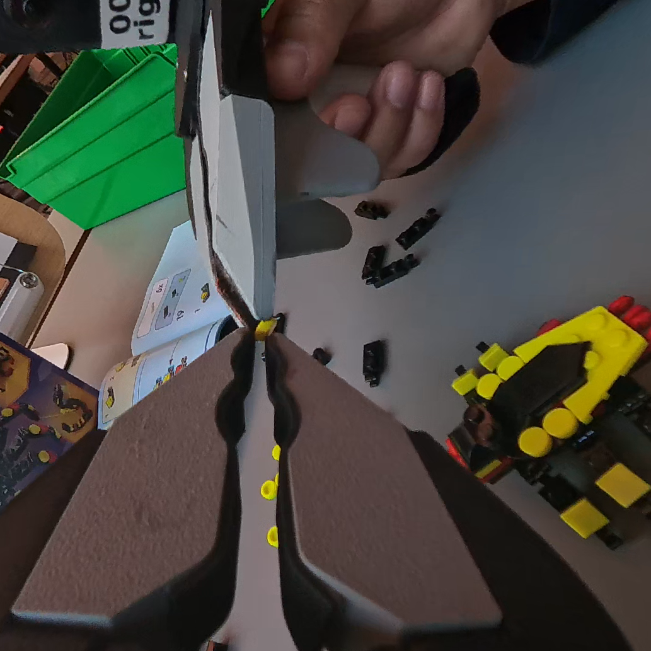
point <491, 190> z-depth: 9.9 inches.
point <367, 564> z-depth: 2.7 inches.
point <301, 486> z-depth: 3.2 inches.
